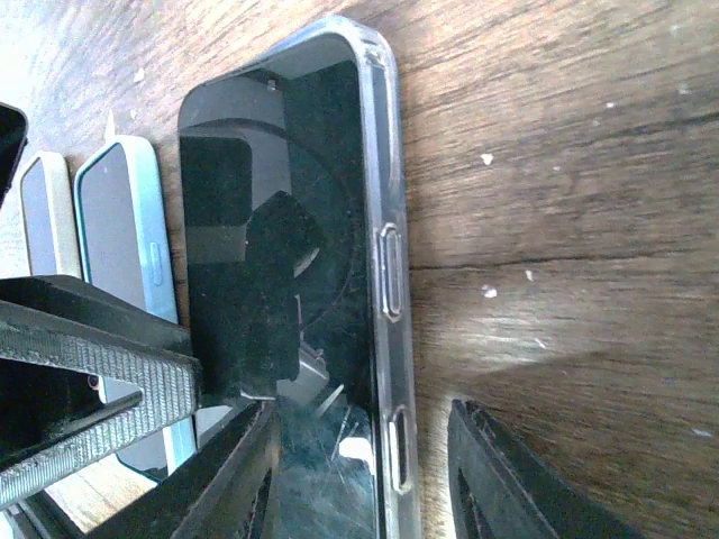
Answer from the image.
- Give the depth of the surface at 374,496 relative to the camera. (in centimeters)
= 9.6
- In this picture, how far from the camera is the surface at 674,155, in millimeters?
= 68
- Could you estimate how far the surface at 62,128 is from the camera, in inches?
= 10.7
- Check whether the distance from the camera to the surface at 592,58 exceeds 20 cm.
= No.
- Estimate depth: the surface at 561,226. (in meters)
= 0.080
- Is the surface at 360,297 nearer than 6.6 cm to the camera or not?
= No.
